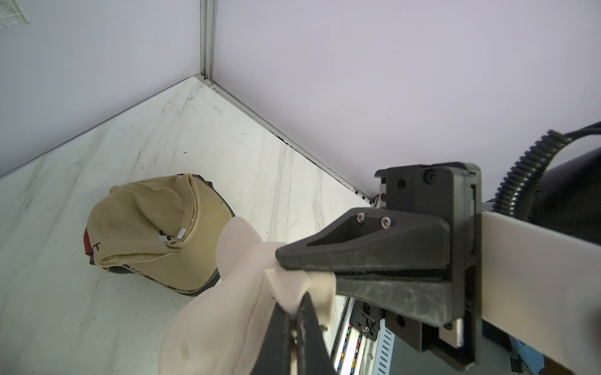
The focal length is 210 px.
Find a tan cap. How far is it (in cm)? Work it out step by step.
Location: (157, 223)
Edge pixels: (143, 274), (175, 175)
Span in the image = sqrt((175 - 143)^2 + (274 - 175)^2) = 104 px
True span: about 18.2 cm
Depth = focal length * true span / span in the image = 210 * 18.2 / 104 = 36.8 cm
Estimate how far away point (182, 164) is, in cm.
52.9
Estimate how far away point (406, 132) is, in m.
0.575
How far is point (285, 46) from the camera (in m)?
0.574
